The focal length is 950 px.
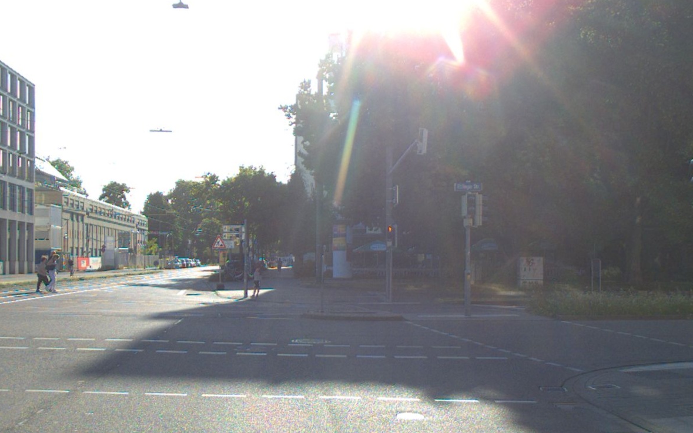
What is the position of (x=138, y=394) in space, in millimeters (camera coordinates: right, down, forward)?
(-2450, 1994, 11030)

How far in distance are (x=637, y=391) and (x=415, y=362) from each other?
175 inches

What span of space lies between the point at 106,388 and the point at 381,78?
36.2 meters

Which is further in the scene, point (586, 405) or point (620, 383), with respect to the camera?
point (620, 383)

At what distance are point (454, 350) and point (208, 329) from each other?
6168 mm

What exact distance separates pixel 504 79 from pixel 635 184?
7524 mm

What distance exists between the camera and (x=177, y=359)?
1503 cm

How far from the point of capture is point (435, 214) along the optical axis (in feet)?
147

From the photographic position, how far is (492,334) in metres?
20.6

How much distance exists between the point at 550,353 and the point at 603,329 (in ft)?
16.8

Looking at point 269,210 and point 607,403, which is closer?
point 607,403

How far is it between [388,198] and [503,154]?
19.5 ft

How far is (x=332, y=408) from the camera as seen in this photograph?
10.4m

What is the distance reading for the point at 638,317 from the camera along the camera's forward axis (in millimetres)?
24408

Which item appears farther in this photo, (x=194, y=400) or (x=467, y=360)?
(x=467, y=360)

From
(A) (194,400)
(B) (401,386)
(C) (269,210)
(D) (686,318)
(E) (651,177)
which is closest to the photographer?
(A) (194,400)

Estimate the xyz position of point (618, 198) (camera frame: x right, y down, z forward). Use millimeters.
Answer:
(14616, -900, 51572)

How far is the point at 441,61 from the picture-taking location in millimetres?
44773

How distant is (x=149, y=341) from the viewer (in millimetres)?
17868

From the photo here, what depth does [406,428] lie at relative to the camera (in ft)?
30.4

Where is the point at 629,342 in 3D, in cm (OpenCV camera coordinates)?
(564, 240, 1900)

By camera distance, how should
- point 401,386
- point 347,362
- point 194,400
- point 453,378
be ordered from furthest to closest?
point 347,362 > point 453,378 > point 401,386 > point 194,400

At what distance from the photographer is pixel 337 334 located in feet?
65.8
